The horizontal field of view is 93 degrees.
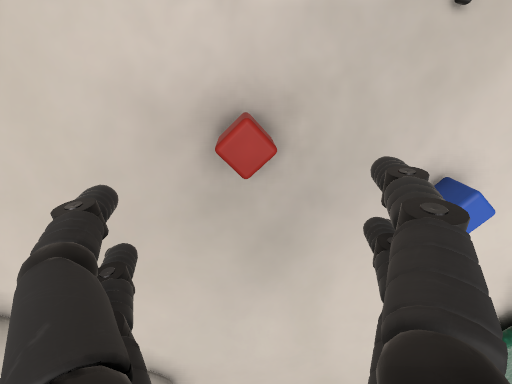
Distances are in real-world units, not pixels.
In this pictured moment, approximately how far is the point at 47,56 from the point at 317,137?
24.5cm

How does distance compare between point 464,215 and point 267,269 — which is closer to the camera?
point 464,215

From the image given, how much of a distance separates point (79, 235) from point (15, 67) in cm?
22.0

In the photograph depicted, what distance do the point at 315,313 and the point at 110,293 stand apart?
1.048 feet

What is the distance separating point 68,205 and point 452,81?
312 mm

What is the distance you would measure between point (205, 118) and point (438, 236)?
0.208m

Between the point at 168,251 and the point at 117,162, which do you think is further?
the point at 168,251

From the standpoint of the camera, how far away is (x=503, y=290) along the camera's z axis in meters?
0.357

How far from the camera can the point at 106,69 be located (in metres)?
0.207

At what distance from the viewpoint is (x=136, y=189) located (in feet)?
0.835

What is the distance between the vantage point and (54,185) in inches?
9.73

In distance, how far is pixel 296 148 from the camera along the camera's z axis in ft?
0.809

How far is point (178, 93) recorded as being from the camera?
21.8 centimetres

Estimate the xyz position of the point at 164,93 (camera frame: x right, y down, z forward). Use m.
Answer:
(-0.082, -0.088, 0.218)

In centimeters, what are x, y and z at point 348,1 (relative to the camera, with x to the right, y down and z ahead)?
(7.5, -15.5, 19.7)

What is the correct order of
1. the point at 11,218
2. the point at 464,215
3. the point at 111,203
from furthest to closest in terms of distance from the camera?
the point at 11,218 > the point at 111,203 > the point at 464,215

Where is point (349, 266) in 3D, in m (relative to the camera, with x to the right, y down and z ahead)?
(0.123, 0.098, 0.318)

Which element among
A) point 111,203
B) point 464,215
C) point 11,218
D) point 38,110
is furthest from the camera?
point 11,218

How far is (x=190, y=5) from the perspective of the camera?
0.192 meters

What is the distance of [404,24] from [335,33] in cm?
5.9

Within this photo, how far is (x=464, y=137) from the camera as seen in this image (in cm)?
25.3

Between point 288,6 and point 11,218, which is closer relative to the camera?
point 288,6

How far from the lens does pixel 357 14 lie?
0.661ft
